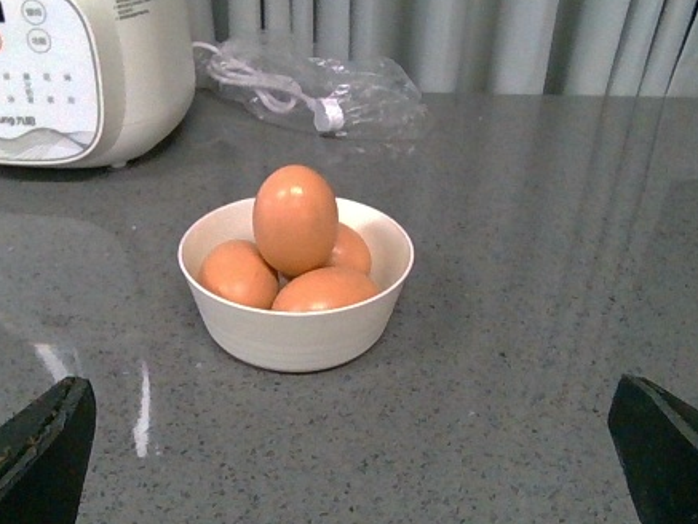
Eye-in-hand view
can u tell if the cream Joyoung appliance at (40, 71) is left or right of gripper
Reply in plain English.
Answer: I'm going with left.
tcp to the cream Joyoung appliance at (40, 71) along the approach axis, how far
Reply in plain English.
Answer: That'd be 37.7 centimeters.
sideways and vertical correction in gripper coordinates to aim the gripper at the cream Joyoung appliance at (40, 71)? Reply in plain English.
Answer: You'd move 18.6 centimeters to the left and 4.4 centimeters down.
